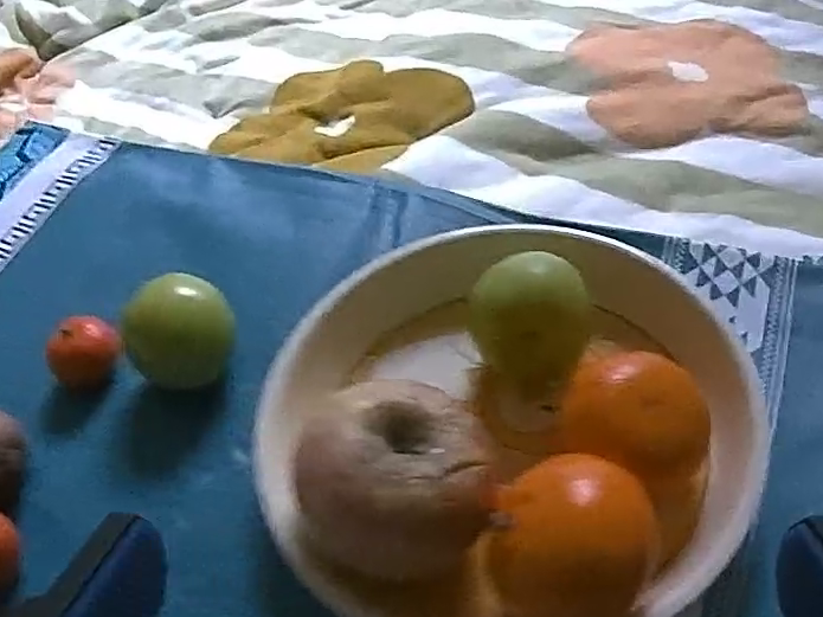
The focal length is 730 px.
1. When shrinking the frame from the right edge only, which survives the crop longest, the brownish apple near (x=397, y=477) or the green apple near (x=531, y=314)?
the brownish apple
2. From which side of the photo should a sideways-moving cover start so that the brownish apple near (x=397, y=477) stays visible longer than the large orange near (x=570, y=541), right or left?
right
